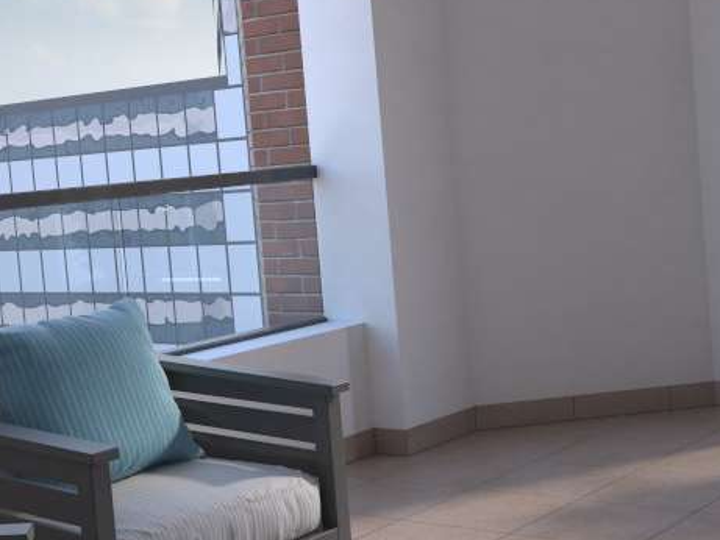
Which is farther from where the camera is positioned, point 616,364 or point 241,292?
point 616,364

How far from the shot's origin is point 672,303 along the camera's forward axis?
554 centimetres

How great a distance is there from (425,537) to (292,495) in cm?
93

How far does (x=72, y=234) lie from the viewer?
4390mm

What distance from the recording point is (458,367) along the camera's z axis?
5.41m

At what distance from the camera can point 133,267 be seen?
4.58m

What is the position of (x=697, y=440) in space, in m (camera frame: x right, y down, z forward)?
(1.22, 0.62, 5.00)

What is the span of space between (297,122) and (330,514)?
88.8 inches

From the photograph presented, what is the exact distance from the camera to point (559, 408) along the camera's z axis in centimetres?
553

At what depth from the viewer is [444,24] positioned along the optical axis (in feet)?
17.6

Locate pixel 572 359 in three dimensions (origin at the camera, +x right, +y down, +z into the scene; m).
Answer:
(0.85, 0.36, 5.52)

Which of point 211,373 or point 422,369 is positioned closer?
point 211,373

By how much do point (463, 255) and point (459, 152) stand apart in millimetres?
405

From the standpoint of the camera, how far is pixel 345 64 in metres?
5.12

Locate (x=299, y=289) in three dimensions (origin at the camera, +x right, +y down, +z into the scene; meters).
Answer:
(-0.23, 0.07, 5.22)

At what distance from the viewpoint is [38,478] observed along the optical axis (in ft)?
10.4

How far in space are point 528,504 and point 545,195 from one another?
153 cm

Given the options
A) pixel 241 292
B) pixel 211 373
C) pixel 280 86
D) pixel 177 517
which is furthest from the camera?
pixel 280 86

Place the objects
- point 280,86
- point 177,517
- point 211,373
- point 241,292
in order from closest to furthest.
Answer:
point 177,517 < point 211,373 < point 241,292 < point 280,86

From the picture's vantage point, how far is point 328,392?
10.9 feet

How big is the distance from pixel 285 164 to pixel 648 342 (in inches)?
63.8

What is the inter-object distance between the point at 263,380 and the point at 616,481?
159 cm

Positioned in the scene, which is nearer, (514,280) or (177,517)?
(177,517)
